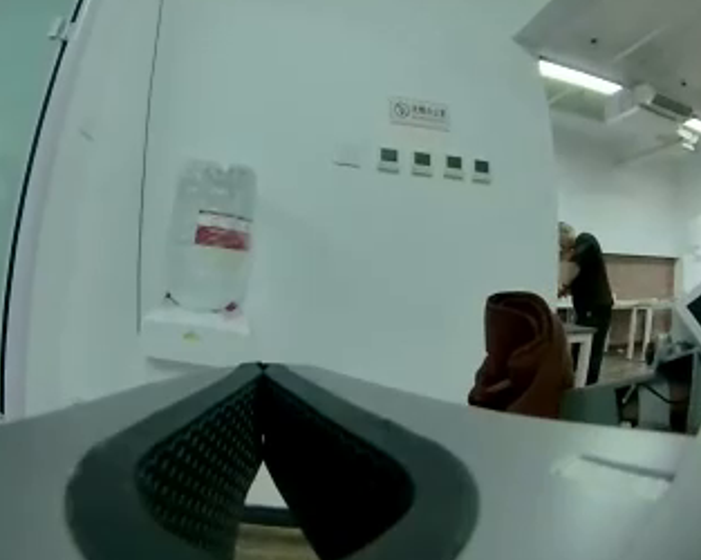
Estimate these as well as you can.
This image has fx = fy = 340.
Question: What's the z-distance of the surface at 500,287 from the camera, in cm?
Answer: Around 137.9 cm.

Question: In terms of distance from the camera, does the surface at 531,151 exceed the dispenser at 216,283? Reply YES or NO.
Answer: YES

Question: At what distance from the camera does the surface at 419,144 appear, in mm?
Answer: Its depth is about 1271 mm.

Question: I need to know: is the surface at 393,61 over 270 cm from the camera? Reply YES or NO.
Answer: NO

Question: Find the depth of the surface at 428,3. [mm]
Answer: Close to 1268 mm.

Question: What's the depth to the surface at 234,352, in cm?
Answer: Roughly 87.5 cm.

